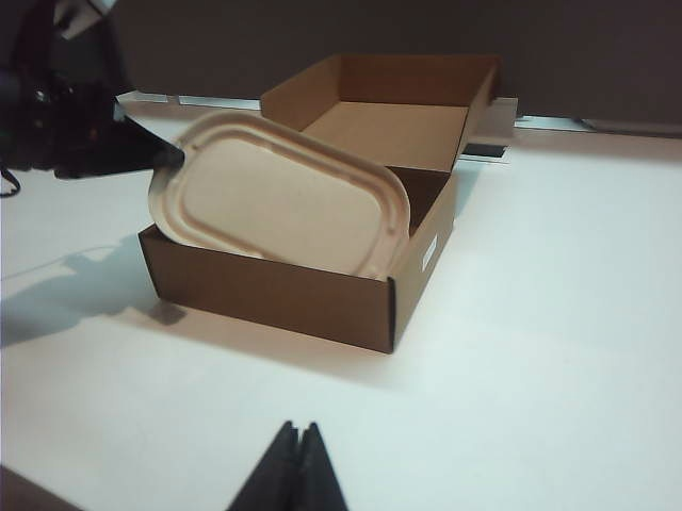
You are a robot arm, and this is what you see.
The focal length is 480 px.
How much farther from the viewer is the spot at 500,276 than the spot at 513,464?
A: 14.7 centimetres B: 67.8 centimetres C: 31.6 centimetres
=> A
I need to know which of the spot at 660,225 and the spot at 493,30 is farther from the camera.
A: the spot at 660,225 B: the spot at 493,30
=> B
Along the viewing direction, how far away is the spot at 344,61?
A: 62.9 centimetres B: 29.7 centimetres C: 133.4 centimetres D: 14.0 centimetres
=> A
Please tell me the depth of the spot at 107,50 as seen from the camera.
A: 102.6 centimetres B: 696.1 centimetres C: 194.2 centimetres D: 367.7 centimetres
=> A
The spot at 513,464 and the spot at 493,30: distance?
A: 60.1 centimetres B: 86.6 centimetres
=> A
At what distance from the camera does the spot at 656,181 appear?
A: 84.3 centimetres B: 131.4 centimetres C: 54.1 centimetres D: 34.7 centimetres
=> C
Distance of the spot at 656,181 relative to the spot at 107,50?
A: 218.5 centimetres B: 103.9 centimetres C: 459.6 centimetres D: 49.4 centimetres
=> B
